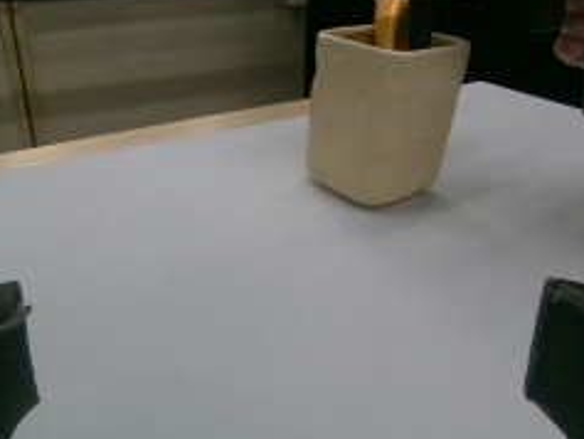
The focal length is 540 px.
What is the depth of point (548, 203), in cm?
40.3
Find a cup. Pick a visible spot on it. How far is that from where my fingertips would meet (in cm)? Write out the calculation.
Where the fingertips would meet: pixel (270, 302), depth ≈ 11.4 cm
Cup: pixel (385, 109), depth ≈ 33.8 cm
Ahead = object depth − fingertip depth = 33.8 − 11.4 = 22.4 cm
Right of the fingertips ≈ 9.2 cm
Down from the fingertips ≈ -10.7 cm
Total distance = √(ahead² + right² + down²) = √(22.4² + 9.2² + (-10.7)²) = 26.5 cm
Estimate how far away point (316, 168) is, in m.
0.40
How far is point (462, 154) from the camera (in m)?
0.48
